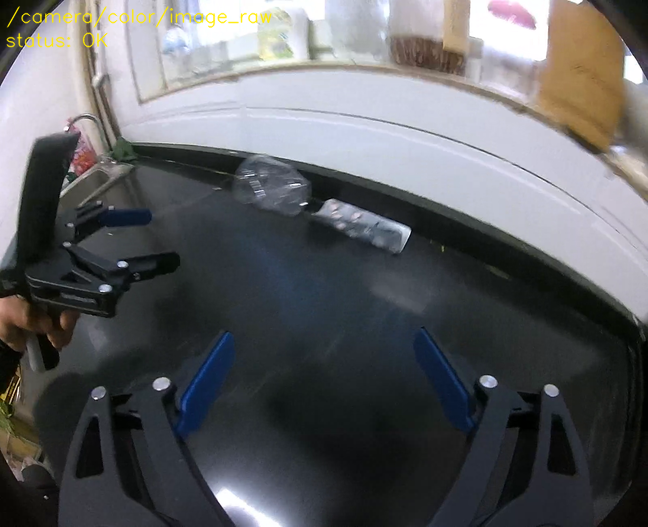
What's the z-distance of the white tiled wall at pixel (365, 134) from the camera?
23 cm.
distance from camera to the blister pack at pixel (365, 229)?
24 cm.
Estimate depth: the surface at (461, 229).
22 cm.
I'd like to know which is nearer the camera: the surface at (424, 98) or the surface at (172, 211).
The surface at (424, 98).
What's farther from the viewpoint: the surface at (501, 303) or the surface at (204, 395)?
The surface at (501, 303).
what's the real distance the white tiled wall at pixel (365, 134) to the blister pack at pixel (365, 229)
10 cm.
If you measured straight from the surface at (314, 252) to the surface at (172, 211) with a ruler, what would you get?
24 cm.
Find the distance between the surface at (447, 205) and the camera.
23 cm.
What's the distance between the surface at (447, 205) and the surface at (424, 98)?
11 cm.
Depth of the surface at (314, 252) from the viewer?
25 cm.
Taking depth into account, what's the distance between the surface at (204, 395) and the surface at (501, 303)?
25 cm.
